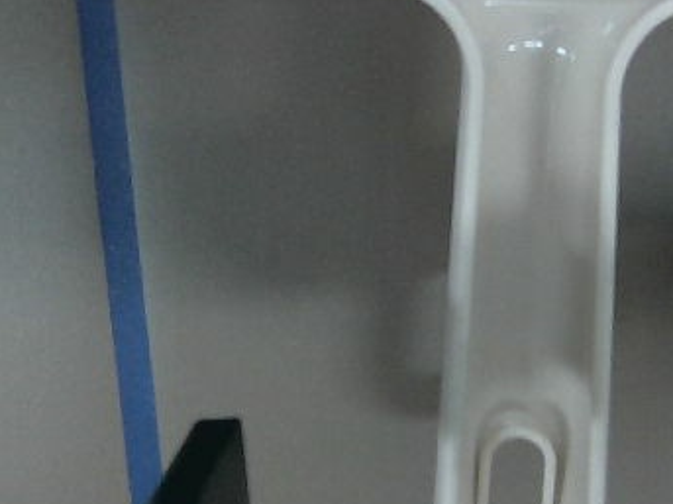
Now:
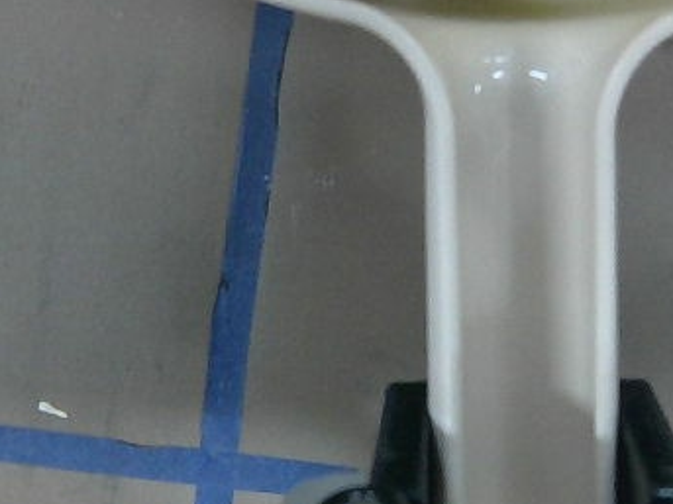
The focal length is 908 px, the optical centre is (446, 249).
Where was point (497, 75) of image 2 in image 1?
out of view
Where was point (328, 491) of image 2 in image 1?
on the gripper
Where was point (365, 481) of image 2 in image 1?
on the gripper
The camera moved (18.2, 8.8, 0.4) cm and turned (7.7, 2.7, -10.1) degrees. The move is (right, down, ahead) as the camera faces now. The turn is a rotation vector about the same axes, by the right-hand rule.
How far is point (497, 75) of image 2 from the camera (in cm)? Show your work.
Same point in image 1: out of view, so can't triangulate
Estimated depth ≈ 14.7 cm
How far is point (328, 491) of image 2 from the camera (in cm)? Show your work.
Same point in image 1: it moves with the camera, so can't triangulate
Estimated depth ≈ 11.4 cm
